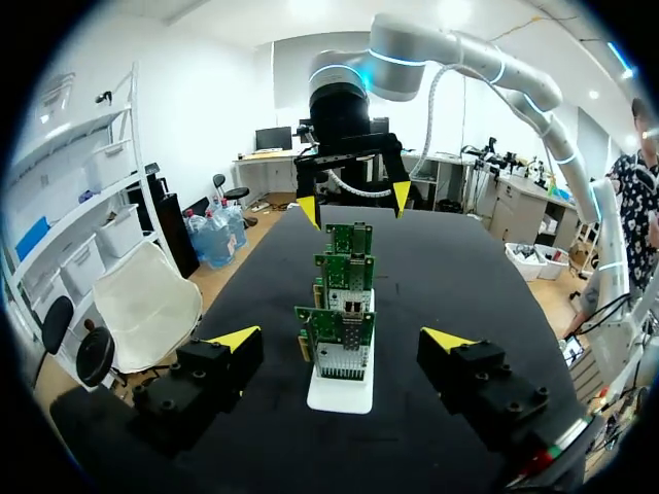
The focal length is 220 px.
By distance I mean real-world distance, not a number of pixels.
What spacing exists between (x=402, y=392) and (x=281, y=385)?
15.9 centimetres

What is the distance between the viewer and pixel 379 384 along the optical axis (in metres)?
0.243

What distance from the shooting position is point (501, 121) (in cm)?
198.3

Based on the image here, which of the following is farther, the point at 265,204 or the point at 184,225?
the point at 265,204

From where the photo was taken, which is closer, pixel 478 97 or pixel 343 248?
pixel 343 248

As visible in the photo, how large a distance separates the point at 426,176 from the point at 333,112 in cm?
271.0

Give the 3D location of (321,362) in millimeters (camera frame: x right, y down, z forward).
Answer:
(-18, 116, 205)

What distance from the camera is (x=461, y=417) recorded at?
0.182 meters

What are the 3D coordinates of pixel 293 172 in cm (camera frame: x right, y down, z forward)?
(-69.6, -121.4, 311.2)

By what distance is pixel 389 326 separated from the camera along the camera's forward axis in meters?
0.325

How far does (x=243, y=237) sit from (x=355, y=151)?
1983mm

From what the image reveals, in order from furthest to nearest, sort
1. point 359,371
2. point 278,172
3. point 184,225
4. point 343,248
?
point 278,172 → point 184,225 → point 343,248 → point 359,371

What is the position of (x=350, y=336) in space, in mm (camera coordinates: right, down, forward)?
(9, 71, 172)

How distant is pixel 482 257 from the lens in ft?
1.552

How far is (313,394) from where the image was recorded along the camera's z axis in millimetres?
228

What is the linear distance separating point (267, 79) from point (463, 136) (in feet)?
9.908

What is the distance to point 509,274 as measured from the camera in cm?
41.0

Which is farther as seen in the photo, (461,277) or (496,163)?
(496,163)

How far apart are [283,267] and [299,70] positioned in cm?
324.6

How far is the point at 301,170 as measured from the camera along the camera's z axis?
25.1 cm

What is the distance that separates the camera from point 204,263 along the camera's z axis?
175.4 cm

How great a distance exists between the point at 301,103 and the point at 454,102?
2.168 meters

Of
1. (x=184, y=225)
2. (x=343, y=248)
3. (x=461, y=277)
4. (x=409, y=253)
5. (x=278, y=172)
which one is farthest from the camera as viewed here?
(x=278, y=172)
